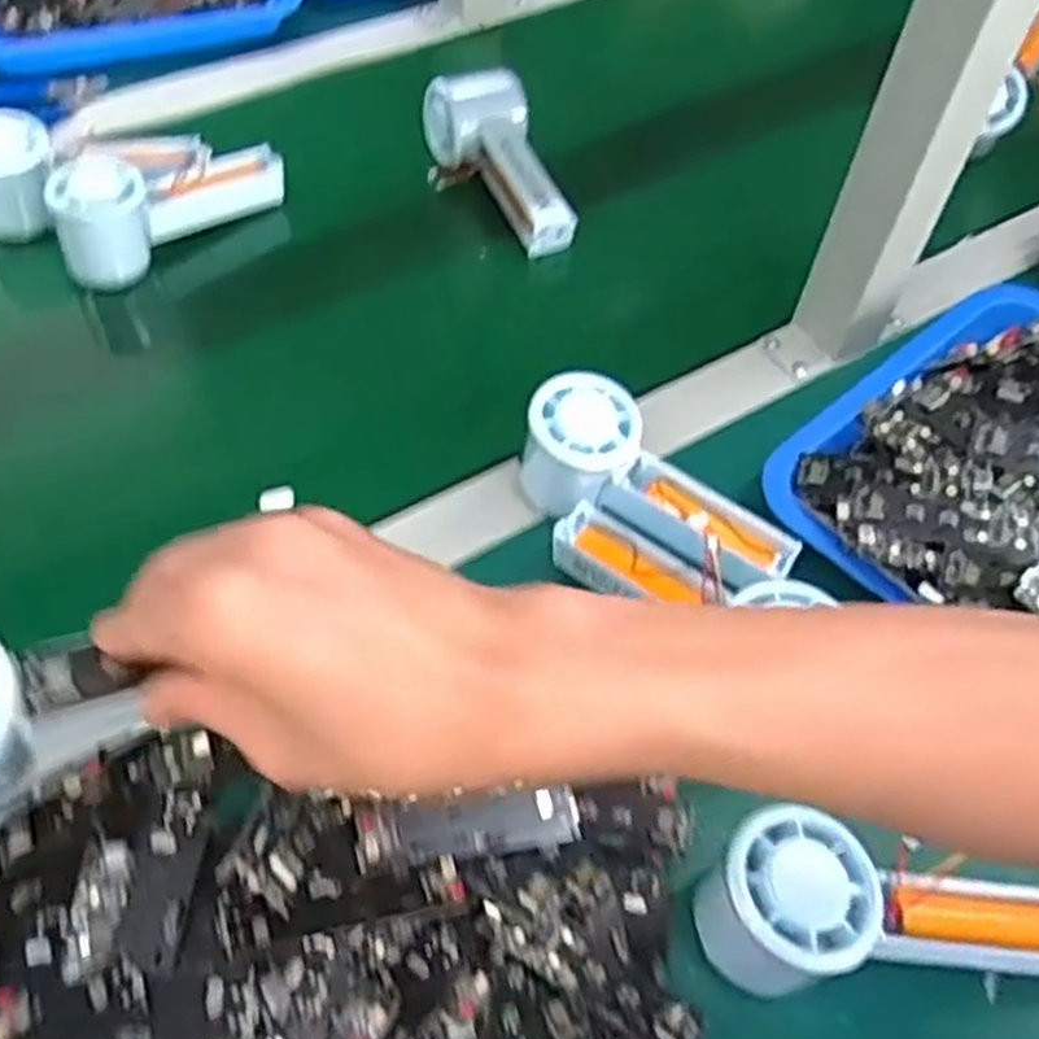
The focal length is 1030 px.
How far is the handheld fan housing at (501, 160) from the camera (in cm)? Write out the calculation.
Edges: (456, 74), (533, 260)
True span ≈ 13.9 cm
Apparent span = √((533 - 456)² + (260 - 74)²) = 201 px
Depth = focal length × true span / apparent span = 1030 × 13.9 / 201 = 71.2 cm
